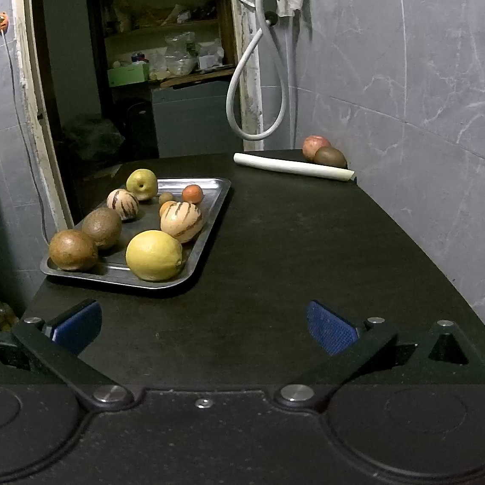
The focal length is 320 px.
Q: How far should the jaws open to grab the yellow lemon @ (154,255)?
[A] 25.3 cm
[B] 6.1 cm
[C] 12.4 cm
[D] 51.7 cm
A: B
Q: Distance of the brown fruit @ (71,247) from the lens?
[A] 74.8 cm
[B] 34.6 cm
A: B
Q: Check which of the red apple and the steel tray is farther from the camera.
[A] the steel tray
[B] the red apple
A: B
